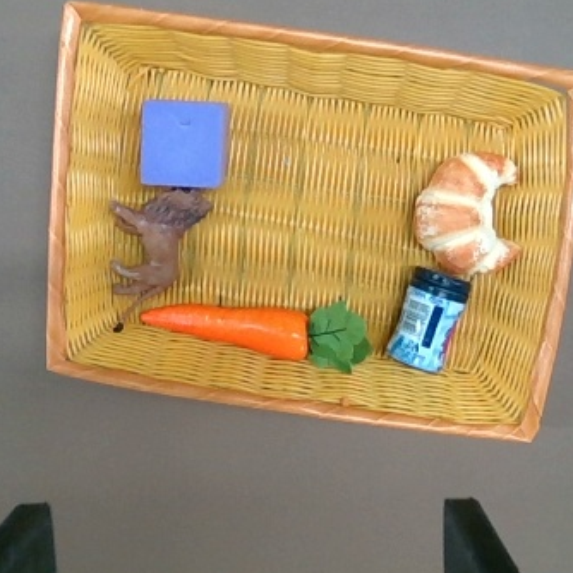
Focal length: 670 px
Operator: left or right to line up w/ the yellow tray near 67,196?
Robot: left
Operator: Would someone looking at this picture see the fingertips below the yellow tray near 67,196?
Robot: yes
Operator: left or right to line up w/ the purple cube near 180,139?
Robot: left
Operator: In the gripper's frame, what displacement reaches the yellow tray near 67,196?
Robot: left: 0.157 m, then up: 0.075 m, then forward: 0.346 m
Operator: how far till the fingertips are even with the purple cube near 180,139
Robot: 0.343 m
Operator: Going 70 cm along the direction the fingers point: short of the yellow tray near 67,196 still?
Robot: no
